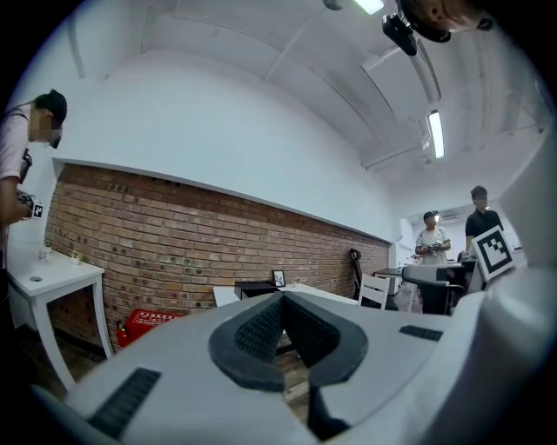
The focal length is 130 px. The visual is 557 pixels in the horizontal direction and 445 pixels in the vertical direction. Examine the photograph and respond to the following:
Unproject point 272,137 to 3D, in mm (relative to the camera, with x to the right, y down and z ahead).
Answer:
(-67, -822, 1122)

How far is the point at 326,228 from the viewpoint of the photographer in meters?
1.525

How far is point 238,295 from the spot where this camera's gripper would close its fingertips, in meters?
0.764

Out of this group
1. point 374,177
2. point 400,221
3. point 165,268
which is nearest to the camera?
point 165,268

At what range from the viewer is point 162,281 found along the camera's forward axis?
25.41 inches

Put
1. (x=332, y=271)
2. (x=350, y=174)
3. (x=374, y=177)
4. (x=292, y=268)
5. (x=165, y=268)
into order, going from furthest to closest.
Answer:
(x=374, y=177) > (x=350, y=174) > (x=332, y=271) > (x=292, y=268) > (x=165, y=268)

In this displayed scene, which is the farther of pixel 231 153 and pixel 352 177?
pixel 352 177

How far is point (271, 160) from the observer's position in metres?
1.076

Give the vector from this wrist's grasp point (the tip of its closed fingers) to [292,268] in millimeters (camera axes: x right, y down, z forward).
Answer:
(114, 375, 1080)

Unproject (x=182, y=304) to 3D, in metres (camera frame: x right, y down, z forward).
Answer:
(-0.659, 0.551, 0.683)

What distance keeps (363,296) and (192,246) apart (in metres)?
1.633

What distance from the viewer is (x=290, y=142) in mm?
1234

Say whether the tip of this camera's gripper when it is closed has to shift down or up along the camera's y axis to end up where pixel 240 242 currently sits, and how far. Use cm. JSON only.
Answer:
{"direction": "down", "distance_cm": 9.7}

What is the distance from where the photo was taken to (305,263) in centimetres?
127.9

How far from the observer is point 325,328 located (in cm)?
6.0

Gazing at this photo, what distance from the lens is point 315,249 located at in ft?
4.520

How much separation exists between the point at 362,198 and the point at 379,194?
1.051 meters

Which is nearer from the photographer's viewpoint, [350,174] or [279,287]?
[279,287]

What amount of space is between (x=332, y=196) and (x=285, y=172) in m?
0.667

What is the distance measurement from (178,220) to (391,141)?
343.2 cm

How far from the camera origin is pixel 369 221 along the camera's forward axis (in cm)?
195.9

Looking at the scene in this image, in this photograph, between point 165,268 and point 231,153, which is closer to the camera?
point 165,268

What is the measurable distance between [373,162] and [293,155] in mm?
1874

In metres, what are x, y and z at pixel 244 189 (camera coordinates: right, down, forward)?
(-0.251, -0.249, 0.911)

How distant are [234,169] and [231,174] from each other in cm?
5.3

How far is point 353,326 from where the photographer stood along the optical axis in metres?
0.053

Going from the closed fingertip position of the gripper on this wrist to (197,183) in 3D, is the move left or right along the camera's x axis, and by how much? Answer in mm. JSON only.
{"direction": "left", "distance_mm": 550}
